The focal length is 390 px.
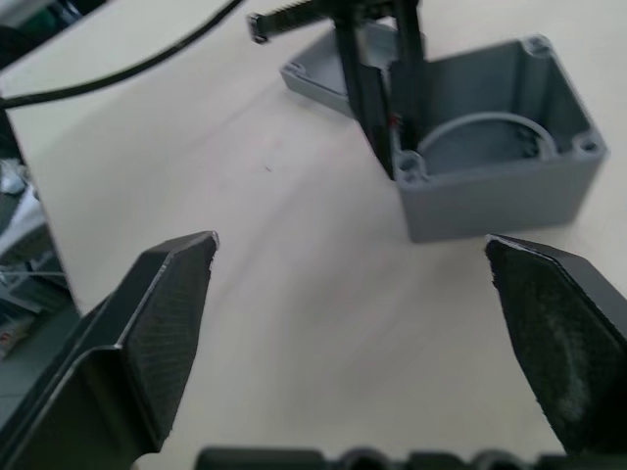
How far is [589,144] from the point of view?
5.18 inches

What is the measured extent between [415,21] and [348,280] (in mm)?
112

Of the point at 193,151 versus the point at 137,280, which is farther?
the point at 193,151

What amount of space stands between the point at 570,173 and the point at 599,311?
0.09 metres

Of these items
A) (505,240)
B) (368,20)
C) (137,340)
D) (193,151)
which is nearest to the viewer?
(137,340)

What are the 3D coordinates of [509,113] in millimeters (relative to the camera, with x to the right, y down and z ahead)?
(96, -59, 188)

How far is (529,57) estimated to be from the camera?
16.0cm

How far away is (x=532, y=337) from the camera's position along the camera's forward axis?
80 millimetres

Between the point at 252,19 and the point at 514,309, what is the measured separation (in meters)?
0.16

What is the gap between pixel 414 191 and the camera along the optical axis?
0.14m

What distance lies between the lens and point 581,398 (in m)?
0.07

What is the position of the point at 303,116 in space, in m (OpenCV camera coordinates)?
(-0.008, -0.081, 0.265)

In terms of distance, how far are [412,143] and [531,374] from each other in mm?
109

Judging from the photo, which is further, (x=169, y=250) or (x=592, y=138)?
(x=592, y=138)

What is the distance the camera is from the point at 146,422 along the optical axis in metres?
0.06

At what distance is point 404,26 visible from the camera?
146mm

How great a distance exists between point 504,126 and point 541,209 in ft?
0.15

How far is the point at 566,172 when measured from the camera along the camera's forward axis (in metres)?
0.13

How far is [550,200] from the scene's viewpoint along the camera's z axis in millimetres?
148

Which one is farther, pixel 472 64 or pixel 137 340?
pixel 472 64

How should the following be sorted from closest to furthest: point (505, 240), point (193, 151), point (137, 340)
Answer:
point (137, 340), point (505, 240), point (193, 151)

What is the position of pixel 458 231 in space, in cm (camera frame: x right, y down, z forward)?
(6.3, -0.1, 16.8)
